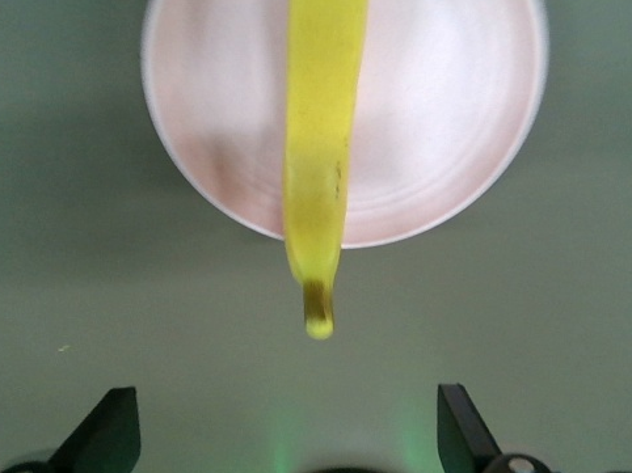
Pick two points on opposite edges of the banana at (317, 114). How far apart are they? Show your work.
Actual span ≈ 3.4 cm
Edge pixels: (286, 113), (353, 117)
Span in the image = √((353 − 286)² + (117 − 113)²) = 67 px
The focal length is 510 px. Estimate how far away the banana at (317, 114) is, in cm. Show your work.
Distance = focal length × actual span ÷ span in the image = 510 × 3.4 ÷ 67 = 25.9 cm
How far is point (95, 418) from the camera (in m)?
0.128
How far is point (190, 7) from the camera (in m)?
0.242
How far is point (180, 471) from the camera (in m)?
0.526
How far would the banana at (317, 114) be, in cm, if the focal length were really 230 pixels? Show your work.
Distance = focal length × actual span ÷ span in the image = 230 × 3.4 ÷ 67 = 11.7 cm
